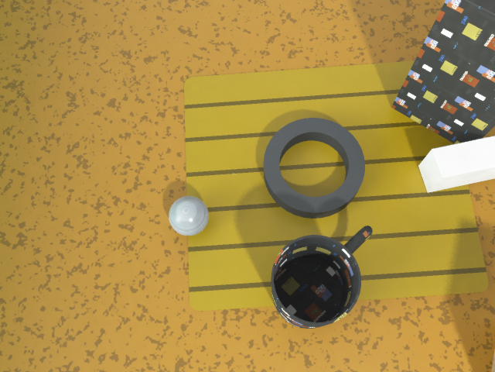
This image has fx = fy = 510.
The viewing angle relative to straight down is 18°.
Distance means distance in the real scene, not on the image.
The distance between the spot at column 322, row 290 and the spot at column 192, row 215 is 6.2 inches.
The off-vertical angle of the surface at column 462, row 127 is 0°.
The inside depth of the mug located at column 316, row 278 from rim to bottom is 3.6 inches.
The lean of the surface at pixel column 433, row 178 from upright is 0°.
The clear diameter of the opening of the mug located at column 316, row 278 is 2.9 inches.
